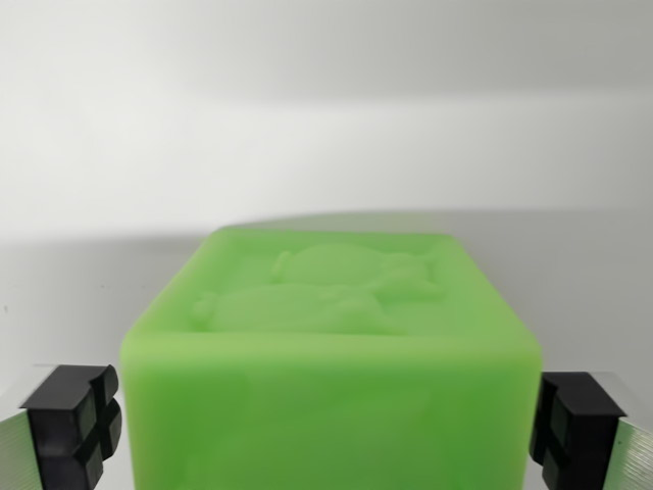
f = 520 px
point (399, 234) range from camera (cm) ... 11.3
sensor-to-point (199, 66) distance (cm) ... 10.2
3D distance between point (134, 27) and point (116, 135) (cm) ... 2.1
